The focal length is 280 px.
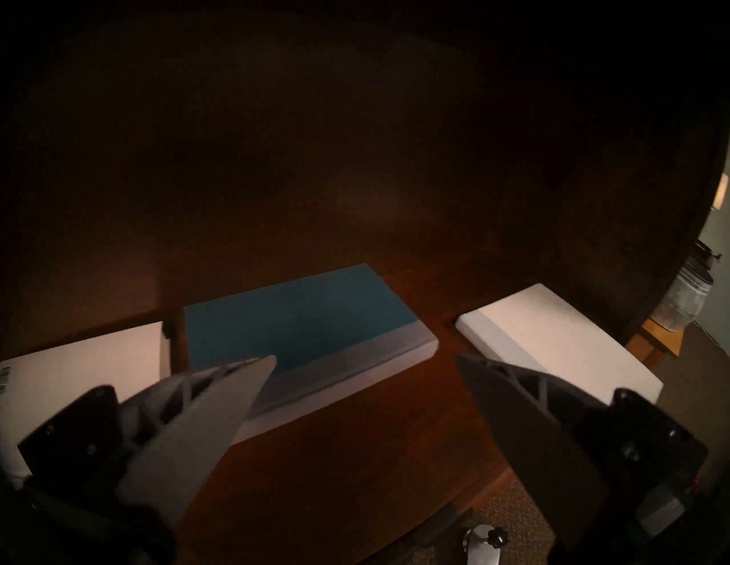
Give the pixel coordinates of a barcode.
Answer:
[4, 375]

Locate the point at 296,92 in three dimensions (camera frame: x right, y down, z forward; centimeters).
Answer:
(-6.0, -17.0, 22.7)

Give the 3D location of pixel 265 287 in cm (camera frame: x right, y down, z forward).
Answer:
(-12.1, 0.4, 33.4)

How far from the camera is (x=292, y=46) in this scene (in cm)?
20.2

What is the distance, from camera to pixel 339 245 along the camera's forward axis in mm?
358

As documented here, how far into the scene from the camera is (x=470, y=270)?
47.5 centimetres

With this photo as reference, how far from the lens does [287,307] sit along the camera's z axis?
1.026ft

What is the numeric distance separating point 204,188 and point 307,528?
0.959 feet

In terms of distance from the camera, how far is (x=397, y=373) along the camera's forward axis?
0.296 metres

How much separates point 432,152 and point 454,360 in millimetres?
261

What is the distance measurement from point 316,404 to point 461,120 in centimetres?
37.2

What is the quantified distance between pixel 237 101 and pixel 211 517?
0.330 m

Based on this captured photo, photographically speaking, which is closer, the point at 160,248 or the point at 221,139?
the point at 221,139

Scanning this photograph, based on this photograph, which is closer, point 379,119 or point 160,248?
point 160,248

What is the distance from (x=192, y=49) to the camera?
0.547 ft

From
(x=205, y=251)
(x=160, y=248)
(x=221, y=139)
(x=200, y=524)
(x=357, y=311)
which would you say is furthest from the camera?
(x=357, y=311)

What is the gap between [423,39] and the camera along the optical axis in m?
0.248

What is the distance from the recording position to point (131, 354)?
0.776 ft
